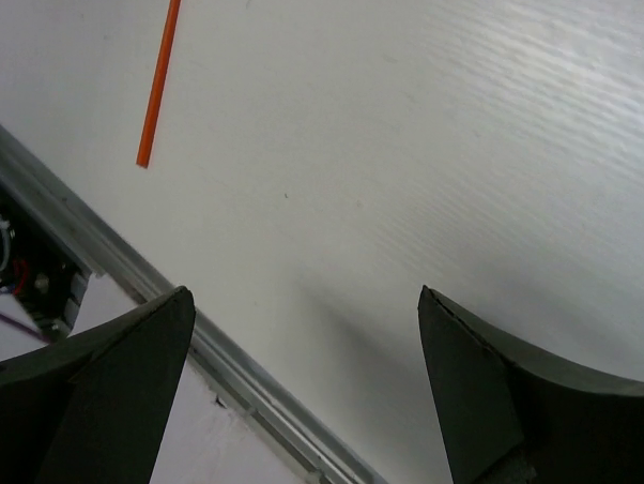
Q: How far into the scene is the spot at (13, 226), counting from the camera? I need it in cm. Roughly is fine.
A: approx. 40 cm
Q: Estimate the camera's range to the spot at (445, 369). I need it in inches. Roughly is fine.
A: approx. 5 in
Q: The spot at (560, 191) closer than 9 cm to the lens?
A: no
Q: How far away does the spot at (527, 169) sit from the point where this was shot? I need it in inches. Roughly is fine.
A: approx. 8 in
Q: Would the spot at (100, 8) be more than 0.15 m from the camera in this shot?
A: yes
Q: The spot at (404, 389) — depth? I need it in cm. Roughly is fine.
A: approx. 24 cm
